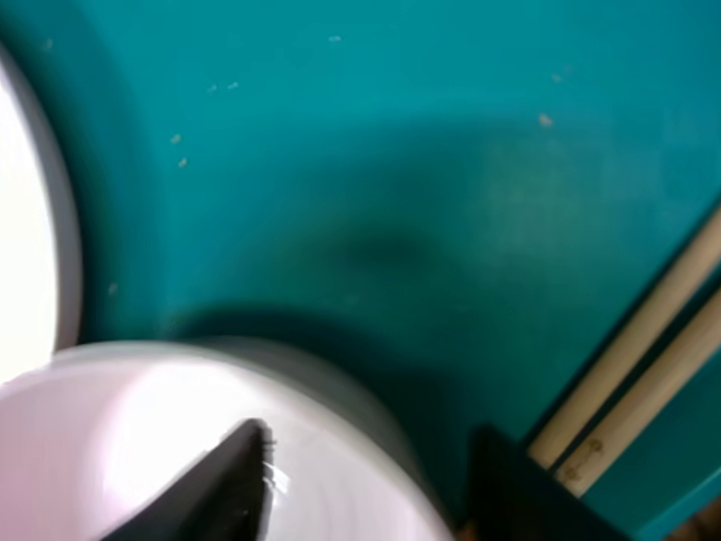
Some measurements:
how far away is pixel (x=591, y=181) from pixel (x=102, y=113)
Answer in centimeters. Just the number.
12.4
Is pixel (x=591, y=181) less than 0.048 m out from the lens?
Nope.
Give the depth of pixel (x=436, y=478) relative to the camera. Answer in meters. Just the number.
0.127
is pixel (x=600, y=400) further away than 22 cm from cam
Nope.
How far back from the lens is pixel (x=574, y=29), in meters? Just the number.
0.111
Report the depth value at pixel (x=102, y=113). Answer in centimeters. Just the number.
12.7
